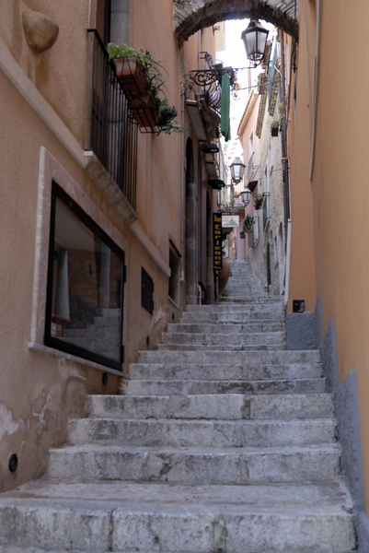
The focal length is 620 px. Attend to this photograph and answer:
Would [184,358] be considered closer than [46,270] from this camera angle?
No

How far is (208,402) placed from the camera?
4566 millimetres

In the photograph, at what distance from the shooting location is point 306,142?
673 cm

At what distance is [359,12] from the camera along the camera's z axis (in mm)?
2783

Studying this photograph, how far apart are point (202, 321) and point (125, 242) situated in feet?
9.75

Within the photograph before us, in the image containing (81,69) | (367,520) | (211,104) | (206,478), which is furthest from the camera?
(211,104)

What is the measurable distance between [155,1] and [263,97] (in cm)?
1380

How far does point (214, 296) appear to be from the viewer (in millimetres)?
15516

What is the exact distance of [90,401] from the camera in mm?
4680

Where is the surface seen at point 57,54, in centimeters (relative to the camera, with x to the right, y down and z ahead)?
(-88, -154, 434)

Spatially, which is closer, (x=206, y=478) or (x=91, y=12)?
(x=206, y=478)

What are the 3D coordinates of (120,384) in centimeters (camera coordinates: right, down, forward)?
(-58, 97, 558)

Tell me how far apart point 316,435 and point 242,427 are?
0.48 m

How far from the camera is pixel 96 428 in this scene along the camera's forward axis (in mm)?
4250

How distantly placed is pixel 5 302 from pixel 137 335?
3.15 metres

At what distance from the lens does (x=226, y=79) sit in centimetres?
1238

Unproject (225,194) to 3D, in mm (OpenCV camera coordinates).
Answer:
(2110, -4150, 31812)

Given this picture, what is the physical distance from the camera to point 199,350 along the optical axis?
6.46 m

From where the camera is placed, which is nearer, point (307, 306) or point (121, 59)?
point (121, 59)

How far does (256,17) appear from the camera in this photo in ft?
31.0

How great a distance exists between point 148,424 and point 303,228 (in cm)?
342

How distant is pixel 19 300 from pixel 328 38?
2694 mm

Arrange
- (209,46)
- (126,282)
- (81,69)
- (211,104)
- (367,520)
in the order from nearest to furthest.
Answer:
(367,520) → (81,69) → (126,282) → (211,104) → (209,46)
